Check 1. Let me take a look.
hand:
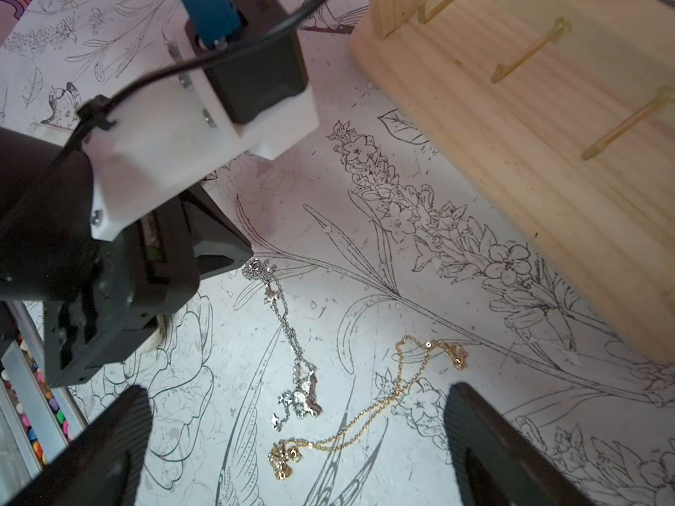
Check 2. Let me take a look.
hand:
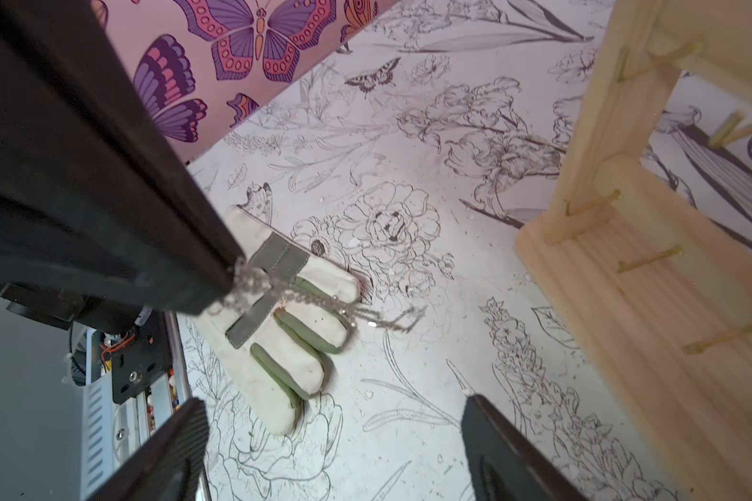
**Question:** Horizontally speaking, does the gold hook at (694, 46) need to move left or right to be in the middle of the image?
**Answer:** left

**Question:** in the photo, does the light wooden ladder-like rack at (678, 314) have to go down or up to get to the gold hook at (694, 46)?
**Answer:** up

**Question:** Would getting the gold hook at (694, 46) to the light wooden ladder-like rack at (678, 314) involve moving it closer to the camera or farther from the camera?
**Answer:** farther

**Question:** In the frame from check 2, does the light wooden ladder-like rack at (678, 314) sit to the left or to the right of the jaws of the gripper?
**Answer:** right

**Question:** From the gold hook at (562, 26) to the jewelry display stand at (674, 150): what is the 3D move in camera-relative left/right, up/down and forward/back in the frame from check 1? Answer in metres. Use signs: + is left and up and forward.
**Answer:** -0.083, -0.037, +0.038

